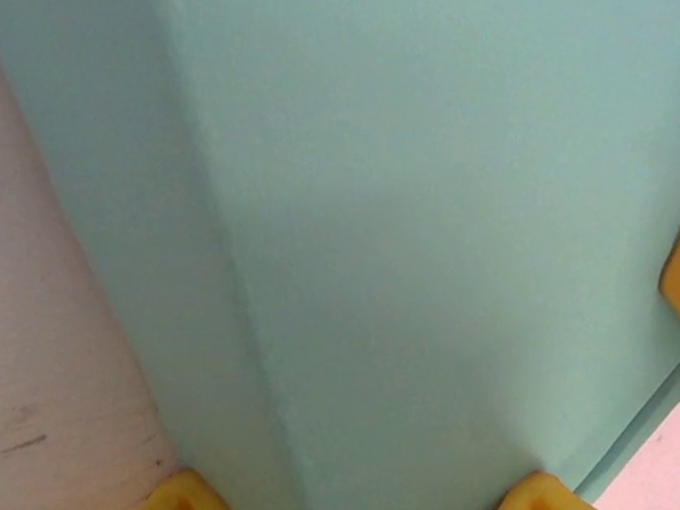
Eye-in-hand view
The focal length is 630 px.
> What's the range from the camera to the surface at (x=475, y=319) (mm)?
74 millimetres
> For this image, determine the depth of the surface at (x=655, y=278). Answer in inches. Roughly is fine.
4 inches
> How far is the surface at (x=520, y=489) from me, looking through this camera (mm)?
84 millimetres
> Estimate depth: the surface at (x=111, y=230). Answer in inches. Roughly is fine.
3 inches
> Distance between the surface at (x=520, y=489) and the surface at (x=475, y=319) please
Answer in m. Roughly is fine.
0.03 metres
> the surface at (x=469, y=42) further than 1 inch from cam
Yes
